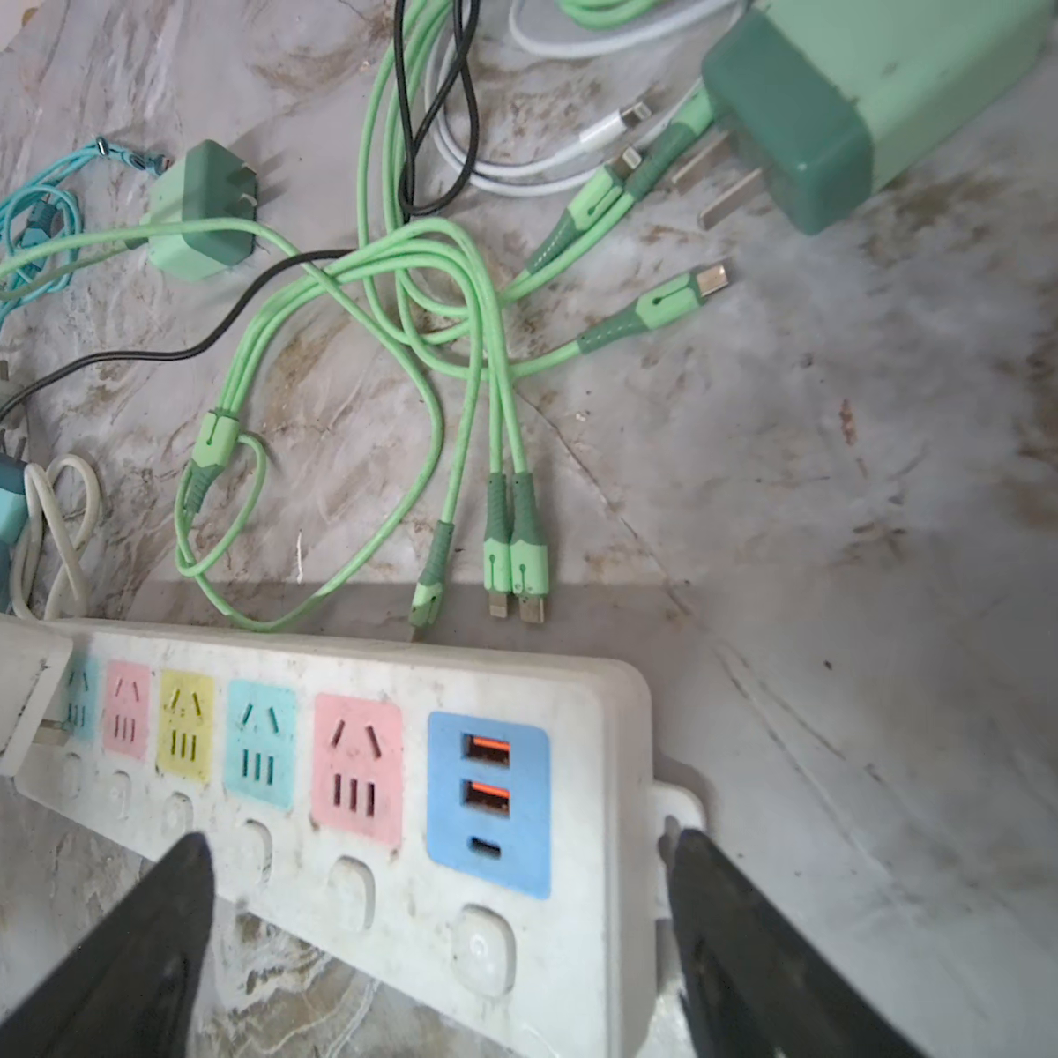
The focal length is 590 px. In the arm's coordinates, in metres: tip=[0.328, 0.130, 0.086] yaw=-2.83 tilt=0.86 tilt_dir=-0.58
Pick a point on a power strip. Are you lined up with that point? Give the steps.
Power strip: pixel (428, 802)
Going straight down, the gripper lands at: (551, 810)
Error right in the image ≈ -0.033 m
Error up in the image ≈ -0.004 m
Image right, in the arm's axes = (cos(yaw), sin(yaw)) = (cos(-2.83), sin(-2.83)) = (-0.952, -0.307)
Image up, in the arm's axes = (-sin(yaw), cos(yaw)) = (0.307, -0.952)
Move = error right · image right + error up · image up = -0.033 · (-0.952, -0.307) + (-0.004) · (0.307, -0.952) = (0.030, 0.014) m
Goal = tip + move = (0.328, 0.130) + (0.030, 0.014) = (0.358, 0.144) m
Distance to move = √(0.030² + 0.014²) = 0.033 m
Lined up (within 0.02 m)? 0.033 ≥ 0.02, so no
